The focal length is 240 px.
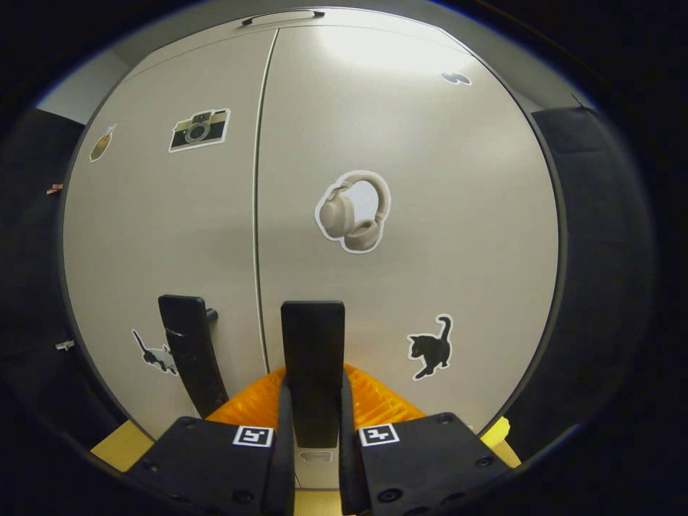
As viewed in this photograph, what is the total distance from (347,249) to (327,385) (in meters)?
0.09

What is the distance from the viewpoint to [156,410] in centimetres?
13.4

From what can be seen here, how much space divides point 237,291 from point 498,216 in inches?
7.42

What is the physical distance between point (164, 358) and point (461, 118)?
324mm

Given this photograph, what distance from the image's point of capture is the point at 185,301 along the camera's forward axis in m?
0.10

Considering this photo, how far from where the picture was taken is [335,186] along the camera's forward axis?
127mm

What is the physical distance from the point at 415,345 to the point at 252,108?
0.21m

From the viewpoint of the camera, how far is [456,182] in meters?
0.13

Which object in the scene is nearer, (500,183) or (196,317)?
(196,317)

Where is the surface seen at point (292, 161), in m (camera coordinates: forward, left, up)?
(0.124, 0.029, 0.066)

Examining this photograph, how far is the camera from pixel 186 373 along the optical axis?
0.10 metres

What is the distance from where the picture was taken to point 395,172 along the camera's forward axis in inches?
5.09

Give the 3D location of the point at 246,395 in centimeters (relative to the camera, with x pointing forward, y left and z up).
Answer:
(8.9, 4.7, -8.0)

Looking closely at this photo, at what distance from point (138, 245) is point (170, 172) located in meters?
0.07

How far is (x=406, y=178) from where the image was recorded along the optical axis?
13.0 cm

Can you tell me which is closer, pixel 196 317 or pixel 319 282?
pixel 196 317

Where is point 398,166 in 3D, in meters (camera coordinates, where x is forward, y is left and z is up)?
(0.129, -0.035, 0.064)

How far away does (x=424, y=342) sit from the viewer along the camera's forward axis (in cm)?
14.2

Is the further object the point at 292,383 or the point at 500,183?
the point at 500,183

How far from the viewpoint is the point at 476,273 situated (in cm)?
14.0
